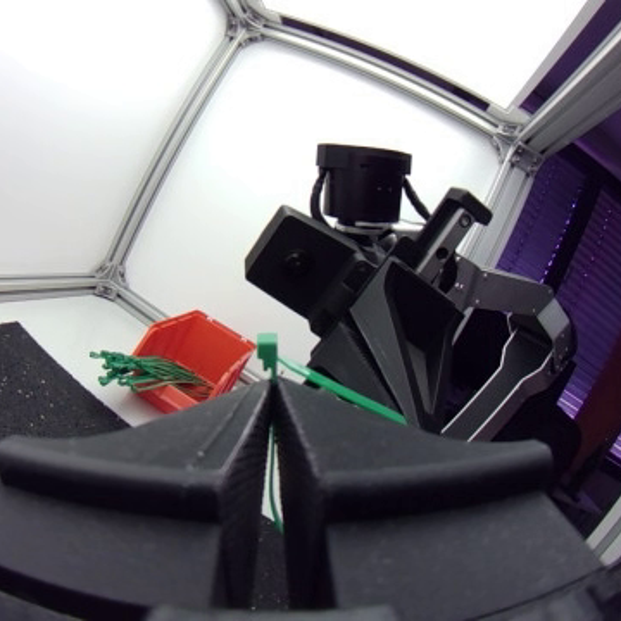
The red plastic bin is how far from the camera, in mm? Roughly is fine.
747 mm

